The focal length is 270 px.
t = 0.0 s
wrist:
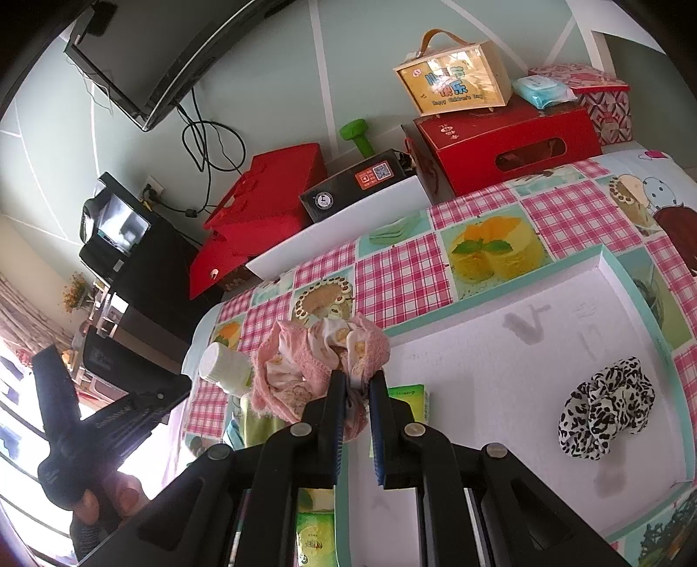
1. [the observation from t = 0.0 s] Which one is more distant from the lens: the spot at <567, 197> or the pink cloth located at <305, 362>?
the spot at <567, 197>
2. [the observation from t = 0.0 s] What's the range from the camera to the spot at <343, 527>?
6.7 in
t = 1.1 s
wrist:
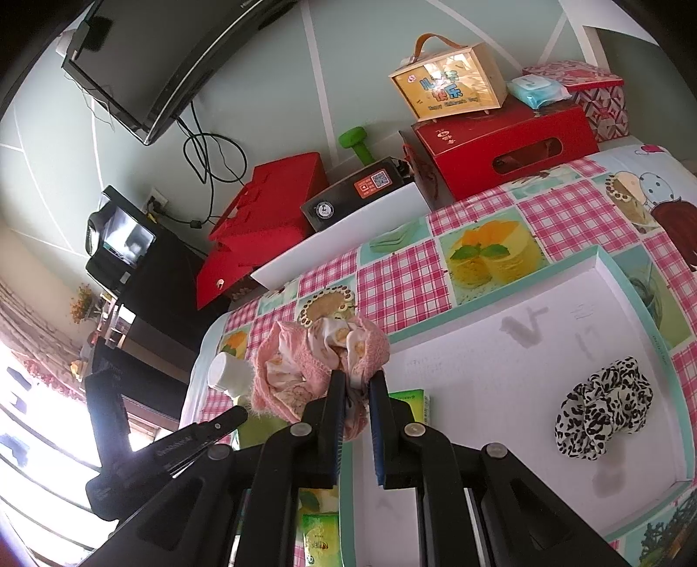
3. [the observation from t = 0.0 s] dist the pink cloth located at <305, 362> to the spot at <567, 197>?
13.6 in
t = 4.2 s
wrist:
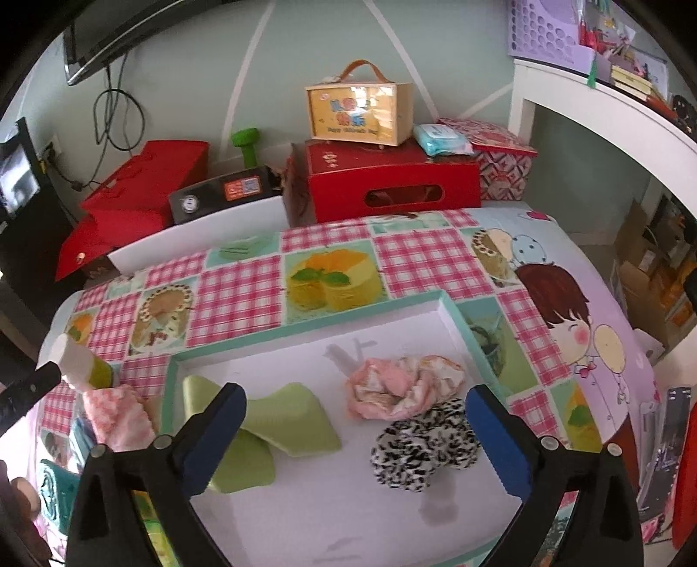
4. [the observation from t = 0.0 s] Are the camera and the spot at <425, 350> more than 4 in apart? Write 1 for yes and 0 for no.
1
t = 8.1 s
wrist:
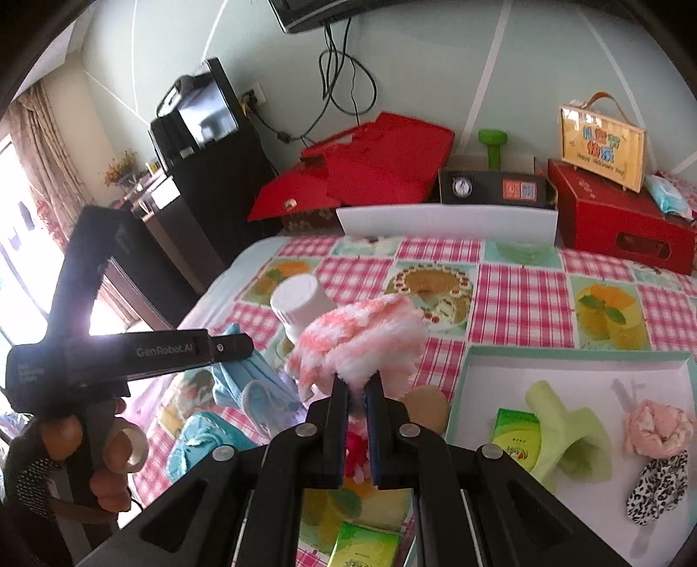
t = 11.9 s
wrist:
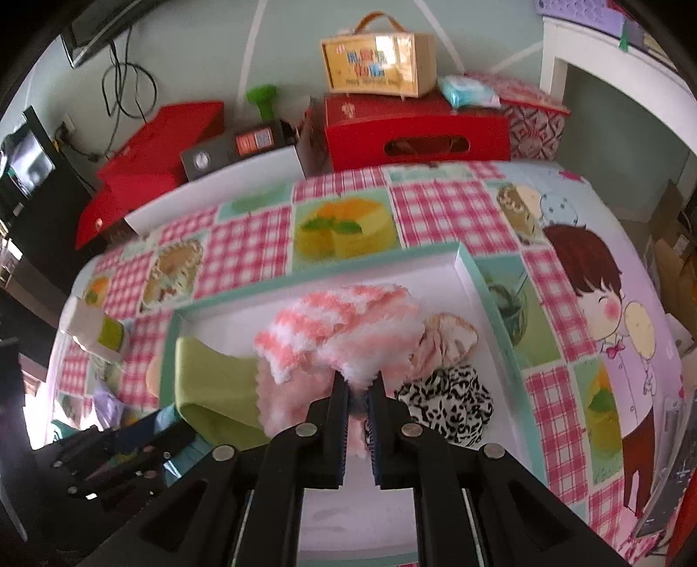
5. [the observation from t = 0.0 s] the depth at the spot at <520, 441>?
6.1 in
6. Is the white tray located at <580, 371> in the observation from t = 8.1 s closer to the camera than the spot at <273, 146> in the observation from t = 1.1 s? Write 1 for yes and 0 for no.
1
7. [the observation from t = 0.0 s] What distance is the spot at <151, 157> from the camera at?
23.3 in
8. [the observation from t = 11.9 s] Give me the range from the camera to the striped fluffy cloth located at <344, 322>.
5.2 in
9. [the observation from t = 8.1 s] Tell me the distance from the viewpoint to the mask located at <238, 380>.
6.6 in
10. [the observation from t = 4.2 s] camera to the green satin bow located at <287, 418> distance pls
7.4 in
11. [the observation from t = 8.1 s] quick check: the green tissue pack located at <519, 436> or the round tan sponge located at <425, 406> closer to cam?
the green tissue pack
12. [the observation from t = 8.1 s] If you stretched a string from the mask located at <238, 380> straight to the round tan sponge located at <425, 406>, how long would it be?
6.0 in
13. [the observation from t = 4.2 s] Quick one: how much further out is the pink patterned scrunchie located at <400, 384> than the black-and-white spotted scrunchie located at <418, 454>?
1.5 in
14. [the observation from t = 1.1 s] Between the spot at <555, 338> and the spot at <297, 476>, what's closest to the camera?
the spot at <297, 476>
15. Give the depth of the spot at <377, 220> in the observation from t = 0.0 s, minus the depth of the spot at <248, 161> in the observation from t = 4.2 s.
-4.6 in
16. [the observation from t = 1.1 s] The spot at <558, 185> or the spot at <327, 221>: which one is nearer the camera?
the spot at <558, 185>
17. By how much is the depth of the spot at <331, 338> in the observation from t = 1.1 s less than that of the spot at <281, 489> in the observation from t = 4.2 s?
1.6 in
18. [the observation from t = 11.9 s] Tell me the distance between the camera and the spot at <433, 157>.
15.1 in
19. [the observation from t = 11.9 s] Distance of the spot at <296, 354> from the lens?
5.1 in
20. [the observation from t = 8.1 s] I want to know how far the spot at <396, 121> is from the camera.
20.4 in
